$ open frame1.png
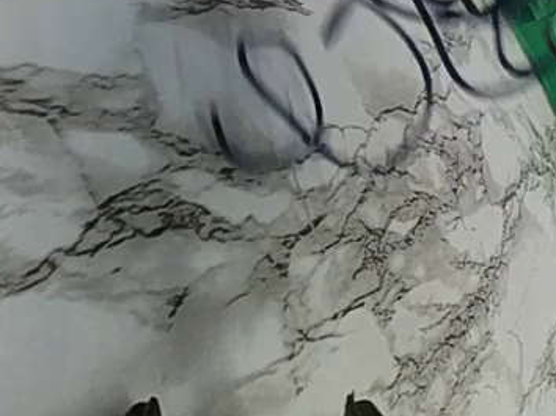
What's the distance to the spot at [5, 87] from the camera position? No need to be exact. 94 millimetres
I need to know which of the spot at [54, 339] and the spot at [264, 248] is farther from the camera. The spot at [264, 248]
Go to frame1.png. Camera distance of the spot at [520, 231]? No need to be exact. 290 millimetres
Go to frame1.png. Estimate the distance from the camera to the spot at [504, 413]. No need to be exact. 227 millimetres
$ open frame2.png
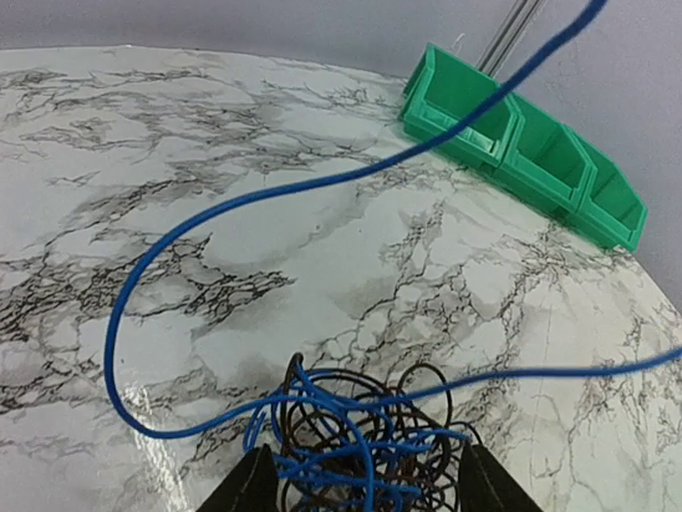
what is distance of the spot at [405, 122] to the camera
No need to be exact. 454 millimetres
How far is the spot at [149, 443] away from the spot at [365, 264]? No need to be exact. 179 millimetres
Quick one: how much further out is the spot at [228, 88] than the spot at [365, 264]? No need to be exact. 92 millimetres
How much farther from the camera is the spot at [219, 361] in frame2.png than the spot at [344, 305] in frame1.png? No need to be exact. 39 millimetres
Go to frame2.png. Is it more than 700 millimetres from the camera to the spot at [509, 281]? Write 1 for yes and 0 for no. 0
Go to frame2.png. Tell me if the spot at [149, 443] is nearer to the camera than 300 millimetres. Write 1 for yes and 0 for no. 1
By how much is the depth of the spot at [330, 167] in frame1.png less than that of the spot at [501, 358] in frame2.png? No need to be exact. 109 millimetres
